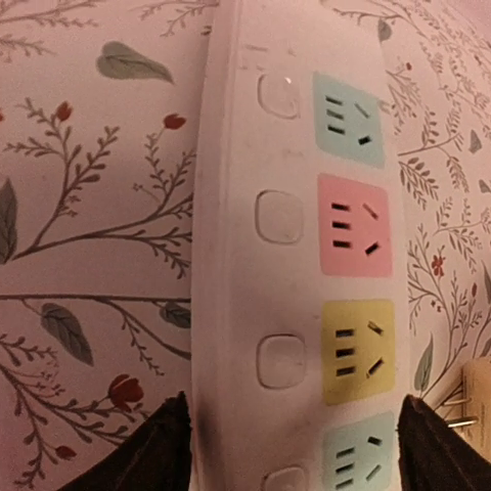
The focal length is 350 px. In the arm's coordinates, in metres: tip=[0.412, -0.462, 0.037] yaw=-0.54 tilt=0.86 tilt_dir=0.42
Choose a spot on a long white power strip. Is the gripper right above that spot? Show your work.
Long white power strip: at (300, 377)
Spot straight below the gripper: (293, 416)
Error right in the image: about 0.002 m
Error up in the image: about 0.012 m
Image right, in the arm's axes = (cos(yaw), sin(yaw)) = (cos(-0.54), sin(-0.54)) = (0.858, -0.514)
Image up, in the arm's axes = (-sin(yaw), cos(yaw)) = (0.514, 0.858)
Move = error right * image right + error up * image up = 0.002 * (0.858, -0.514) + 0.012 * (0.514, 0.858) = (0.008, 0.009) m
New position = tip + move = (0.412, -0.462) + (0.008, 0.009) = (0.420, -0.453) m
Length of the move = sqrt(0.008^2 + 0.009^2) = 0.012 m
Lined up (within 0.02 m)? 0.012 < 0.02, so yes
